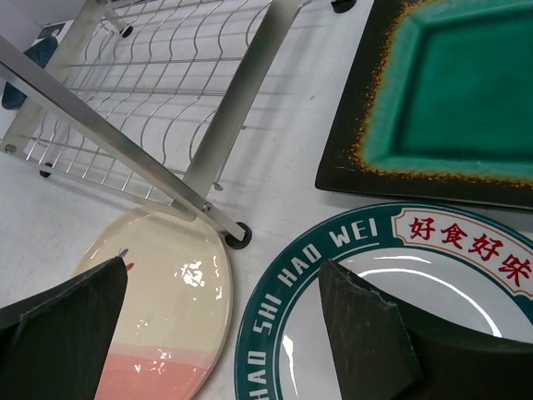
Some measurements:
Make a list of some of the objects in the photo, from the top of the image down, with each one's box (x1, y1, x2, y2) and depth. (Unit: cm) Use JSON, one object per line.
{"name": "green square plate", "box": [316, 0, 533, 208], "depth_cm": 26.1}
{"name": "dark blue object", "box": [2, 36, 58, 110], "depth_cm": 67.5}

